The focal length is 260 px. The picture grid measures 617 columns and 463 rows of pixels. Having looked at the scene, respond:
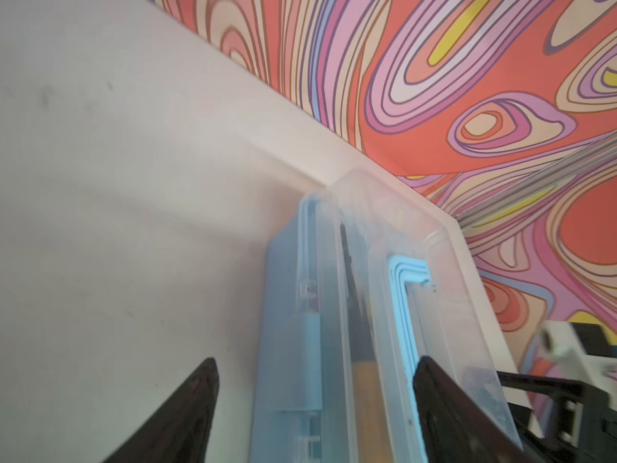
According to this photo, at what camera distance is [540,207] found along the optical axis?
0.643 m

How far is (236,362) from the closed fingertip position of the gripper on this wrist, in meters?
0.136

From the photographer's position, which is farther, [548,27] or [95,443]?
[548,27]

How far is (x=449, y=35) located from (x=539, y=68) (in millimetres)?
195

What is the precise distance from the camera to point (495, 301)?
2.184 ft

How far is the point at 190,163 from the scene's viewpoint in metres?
0.261

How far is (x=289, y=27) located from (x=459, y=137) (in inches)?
16.18

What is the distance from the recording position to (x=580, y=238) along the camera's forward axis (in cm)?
56.6

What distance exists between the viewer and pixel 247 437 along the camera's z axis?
0.626 ft

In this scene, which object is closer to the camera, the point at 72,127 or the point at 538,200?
the point at 72,127

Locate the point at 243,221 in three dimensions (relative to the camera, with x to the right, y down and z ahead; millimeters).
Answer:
(-67, -10, 270)

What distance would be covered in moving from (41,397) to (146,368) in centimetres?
4.7

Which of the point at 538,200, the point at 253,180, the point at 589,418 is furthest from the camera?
the point at 538,200

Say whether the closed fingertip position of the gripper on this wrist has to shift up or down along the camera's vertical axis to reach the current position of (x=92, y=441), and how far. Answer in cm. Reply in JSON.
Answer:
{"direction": "down", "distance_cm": 5.8}

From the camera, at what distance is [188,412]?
7.4 centimetres

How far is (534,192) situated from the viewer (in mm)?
655

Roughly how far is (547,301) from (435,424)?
0.721 meters

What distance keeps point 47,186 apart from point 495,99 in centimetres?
66.5

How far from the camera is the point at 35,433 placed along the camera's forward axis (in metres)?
0.136

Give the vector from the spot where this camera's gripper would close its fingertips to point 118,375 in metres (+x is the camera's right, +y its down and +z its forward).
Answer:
(-0.118, 0.034, 0.068)

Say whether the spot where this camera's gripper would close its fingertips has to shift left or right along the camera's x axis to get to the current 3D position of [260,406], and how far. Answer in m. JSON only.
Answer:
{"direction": "left", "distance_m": 0.037}

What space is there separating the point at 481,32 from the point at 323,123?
28.9 centimetres

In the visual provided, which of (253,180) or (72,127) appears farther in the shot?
(253,180)

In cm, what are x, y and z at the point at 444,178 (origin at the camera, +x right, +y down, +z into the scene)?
(34.8, -12.8, 65.0)

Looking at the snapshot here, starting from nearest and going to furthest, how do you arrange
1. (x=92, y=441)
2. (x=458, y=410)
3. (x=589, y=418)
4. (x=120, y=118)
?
(x=458, y=410) → (x=92, y=441) → (x=589, y=418) → (x=120, y=118)

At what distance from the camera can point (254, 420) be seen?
198mm

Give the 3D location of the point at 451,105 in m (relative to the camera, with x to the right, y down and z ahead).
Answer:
(0.282, -0.233, 0.499)
